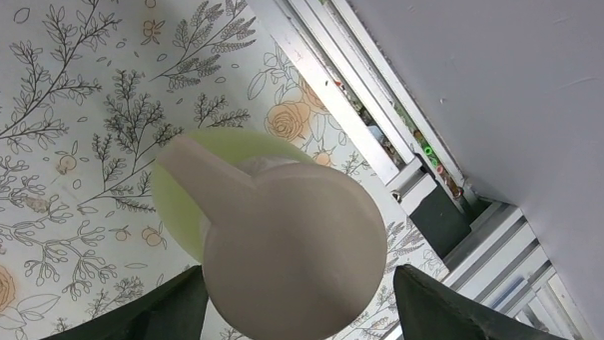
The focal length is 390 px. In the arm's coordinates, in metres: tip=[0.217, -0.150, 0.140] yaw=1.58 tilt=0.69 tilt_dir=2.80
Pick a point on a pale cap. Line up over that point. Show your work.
Pale cap: pixel (296, 253)
Where the gripper would land: (302, 271)
Offset right in the image: about -0.011 m
Offset up in the image: about 0.019 m
Image right, in the arm's axes = (cos(yaw), sin(yaw)) = (cos(1.58), sin(1.58)) = (-0.009, 1.000)
Image up, in the arm's axes = (-sin(yaw), cos(yaw)) = (-1.000, -0.009)
Move = offset right * image right + offset up * image up = -0.011 * (-0.009, 1.000) + 0.019 * (-1.000, -0.009) = (-0.019, -0.011) m
Target = tip + move = (0.217, -0.150) + (-0.019, -0.011) = (0.198, -0.161) m
Length of the move = sqrt((-0.019)^2 + (-0.011)^2) = 0.022 m
Lined up already (within 0.02 m)? 0.022 >= 0.02, so no
